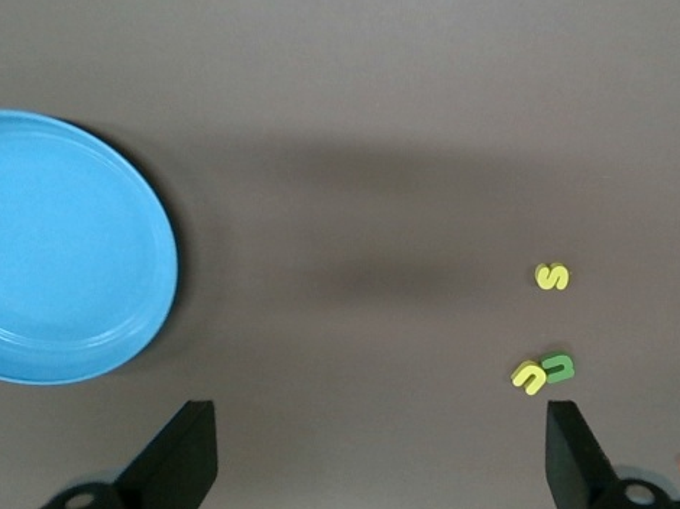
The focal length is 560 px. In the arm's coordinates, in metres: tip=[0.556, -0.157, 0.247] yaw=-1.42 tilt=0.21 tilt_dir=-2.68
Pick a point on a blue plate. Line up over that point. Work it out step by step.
Blue plate: pixel (64, 269)
Going straight down, the gripper lands at: (380, 184)
Gap right in the image ≈ -0.232 m
Gap up in the image ≈ -0.054 m
Image right, in the arm's axes = (cos(yaw), sin(yaw)) = (cos(-1.42), sin(-1.42)) = (0.150, -0.989)
Image up, in the arm's axes = (-sin(yaw), cos(yaw)) = (0.989, 0.150)
Move = gap right × image right + gap up × image up = -0.232 × (0.150, -0.989) + (-0.054) × (0.989, 0.150) = (-0.088, 0.221) m
New position = tip + move = (0.556, -0.157) + (-0.088, 0.221) = (0.468, 0.064) m
Length of the move = √((-0.088)² + 0.221²) = 0.238 m
Lined up before the move (within 0.02 m)? 0.238 ≥ 0.02, so no
